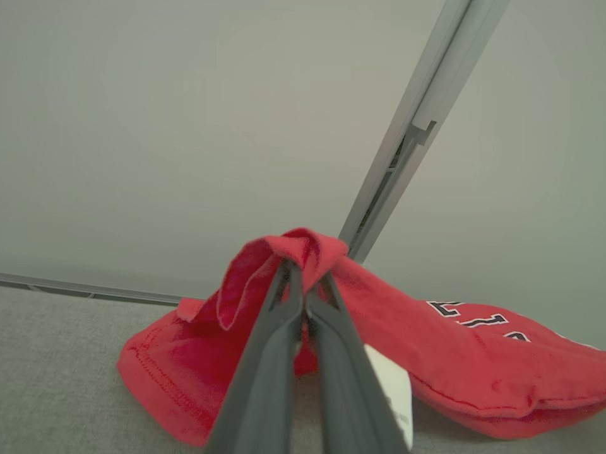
Check whether the distance from the camera to the point at (101,308) exceeds 300 mm.
A: Yes
B: No
B
How far from the camera would you say the point at (48,160) is?
A: 1177 mm
B: 367 mm
C: 657 mm
B
how far away is the point at (31,351) from the camera in this shot
A: 160 mm
B: 335 mm
A
Which is the far one, the point at (301,26) or the point at (17,161)?
A: the point at (301,26)
B: the point at (17,161)
B
which of the point at (9,419) and the point at (105,352) does the camera see from farther away
A: the point at (9,419)
B: the point at (105,352)
B
